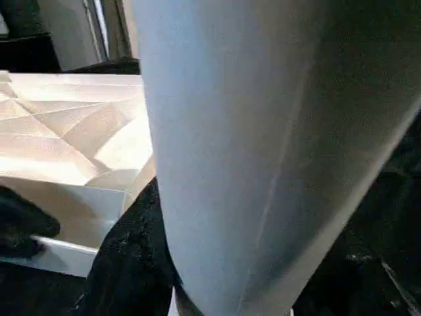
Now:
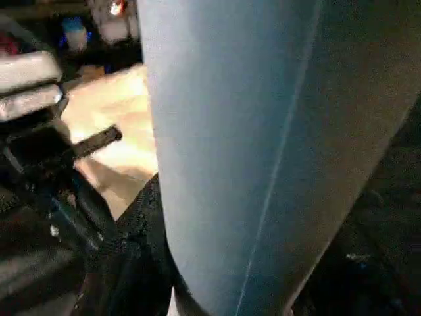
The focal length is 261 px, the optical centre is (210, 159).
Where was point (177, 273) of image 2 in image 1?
on the gripper
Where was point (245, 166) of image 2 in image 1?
moved
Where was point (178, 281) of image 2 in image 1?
on the gripper
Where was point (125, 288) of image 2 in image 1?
on the gripper
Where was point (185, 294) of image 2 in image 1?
on the gripper
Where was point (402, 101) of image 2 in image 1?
on the gripper
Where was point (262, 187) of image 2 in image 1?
moved
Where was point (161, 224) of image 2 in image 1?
on the gripper
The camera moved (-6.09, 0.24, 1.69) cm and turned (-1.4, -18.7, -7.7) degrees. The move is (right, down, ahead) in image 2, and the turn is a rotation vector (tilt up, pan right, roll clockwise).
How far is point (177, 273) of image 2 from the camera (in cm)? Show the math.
In image 1: it moves with the camera, so can't triangulate
Estimated depth ≈ 7.5 cm
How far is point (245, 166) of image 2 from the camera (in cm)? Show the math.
In image 1: it moved, so can't triangulate
Estimated depth ≈ 4.6 cm
